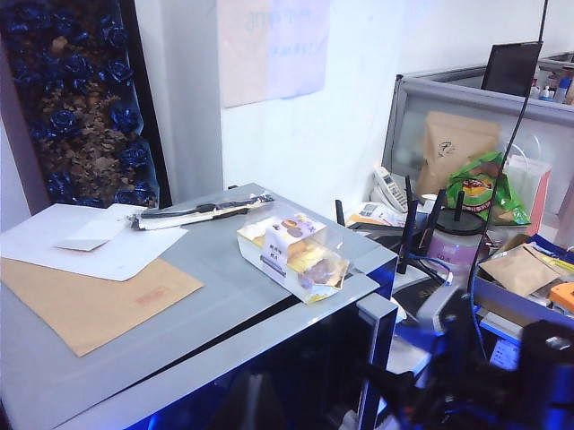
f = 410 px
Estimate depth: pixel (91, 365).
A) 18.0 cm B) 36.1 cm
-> B)
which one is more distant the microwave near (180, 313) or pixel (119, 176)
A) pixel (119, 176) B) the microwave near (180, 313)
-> A)
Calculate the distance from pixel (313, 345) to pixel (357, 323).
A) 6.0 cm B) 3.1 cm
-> A)
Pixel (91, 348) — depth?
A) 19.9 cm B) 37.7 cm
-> B)
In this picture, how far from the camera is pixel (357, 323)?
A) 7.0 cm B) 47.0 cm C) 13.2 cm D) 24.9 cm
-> B)
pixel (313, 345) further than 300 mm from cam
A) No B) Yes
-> B)
